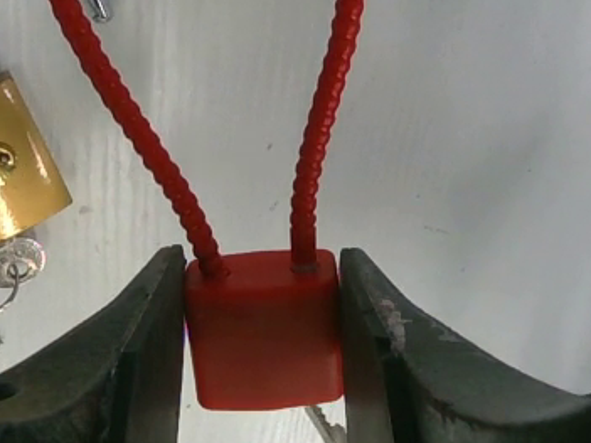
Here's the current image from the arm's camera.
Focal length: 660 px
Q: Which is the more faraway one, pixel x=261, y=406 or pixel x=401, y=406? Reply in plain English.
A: Probably pixel x=261, y=406.
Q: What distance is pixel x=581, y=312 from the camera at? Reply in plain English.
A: I'd say 38.1 centimetres.
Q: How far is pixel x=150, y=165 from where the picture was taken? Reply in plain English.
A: Roughly 12.9 centimetres.
